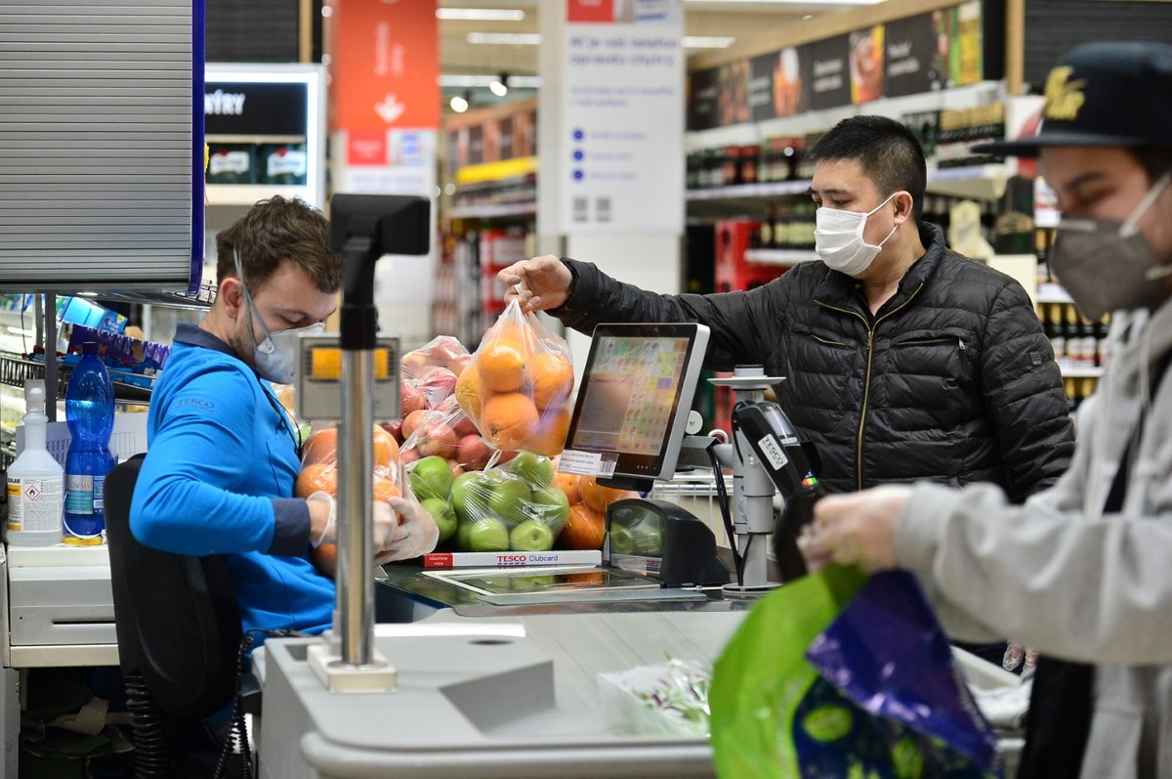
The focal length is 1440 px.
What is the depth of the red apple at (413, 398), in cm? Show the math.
Edges: (405, 380), (405, 416)
True size ≈ 8.5 cm
Size in pixels = 416 - 380 = 36 px
Depth = focal length × true size / size in pixels = 1440 × 8.5 / 36 = 340.0 cm
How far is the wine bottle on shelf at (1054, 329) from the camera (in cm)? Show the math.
Edges: (1054, 303), (1059, 362)
True size ≈ 28.6 cm
Size in pixels = √((1059 - 1054)² + (362 - 303)²) = 59 px
Depth = focal length × true size / size in pixels = 1440 × 28.6 / 59 = 698.0 cm
